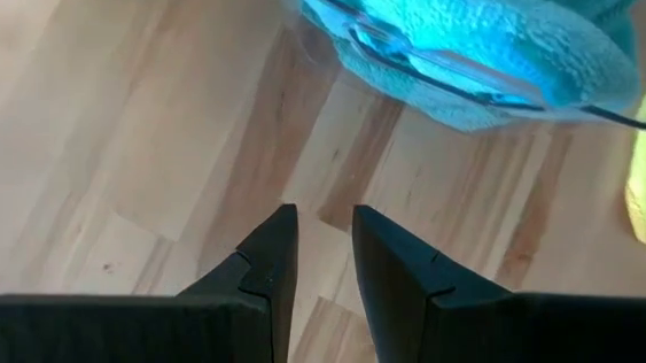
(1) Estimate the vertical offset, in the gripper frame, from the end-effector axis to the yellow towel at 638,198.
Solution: down by 1.4 in
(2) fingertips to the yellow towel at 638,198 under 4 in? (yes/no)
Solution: no
